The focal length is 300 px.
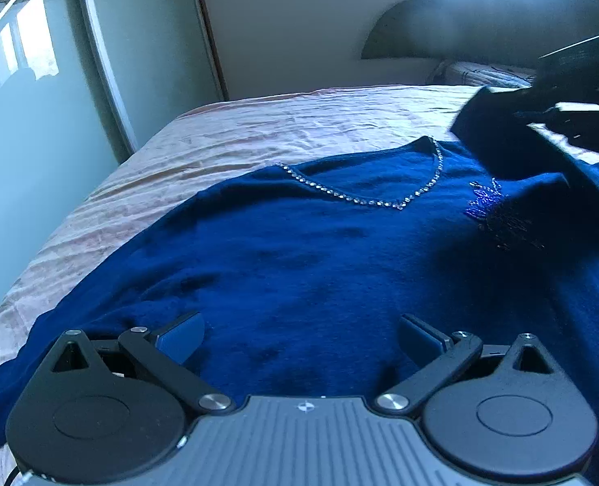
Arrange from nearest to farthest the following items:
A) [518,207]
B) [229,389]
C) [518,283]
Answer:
1. [229,389]
2. [518,283]
3. [518,207]

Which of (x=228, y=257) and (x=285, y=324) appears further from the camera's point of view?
(x=228, y=257)

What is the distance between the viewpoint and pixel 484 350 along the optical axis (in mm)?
87

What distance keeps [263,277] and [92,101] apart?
866 millimetres

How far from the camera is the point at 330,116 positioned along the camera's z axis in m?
0.468

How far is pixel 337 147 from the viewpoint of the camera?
0.365 meters

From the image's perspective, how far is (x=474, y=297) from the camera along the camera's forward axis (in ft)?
0.534

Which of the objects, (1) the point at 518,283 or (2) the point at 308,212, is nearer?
(1) the point at 518,283

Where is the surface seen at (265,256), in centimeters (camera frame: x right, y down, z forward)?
(-2.5, 1.0, 22.6)

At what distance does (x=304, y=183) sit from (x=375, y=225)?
0.090 m

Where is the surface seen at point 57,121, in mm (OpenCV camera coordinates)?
(-638, -321, 559)

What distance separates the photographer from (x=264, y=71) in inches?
52.71

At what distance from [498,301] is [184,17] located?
4.915 feet

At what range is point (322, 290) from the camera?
0.191 meters

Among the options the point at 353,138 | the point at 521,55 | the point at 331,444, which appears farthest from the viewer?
the point at 521,55

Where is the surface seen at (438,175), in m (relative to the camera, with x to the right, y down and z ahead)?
(0.140, -0.069, 0.279)

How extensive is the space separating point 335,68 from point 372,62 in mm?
180

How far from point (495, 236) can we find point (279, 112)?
0.460 meters

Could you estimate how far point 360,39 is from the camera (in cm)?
115.3

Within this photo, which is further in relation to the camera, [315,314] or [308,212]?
[308,212]

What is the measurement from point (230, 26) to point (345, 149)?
1330 millimetres

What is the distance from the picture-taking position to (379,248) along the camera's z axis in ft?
0.702

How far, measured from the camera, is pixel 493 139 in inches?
7.60
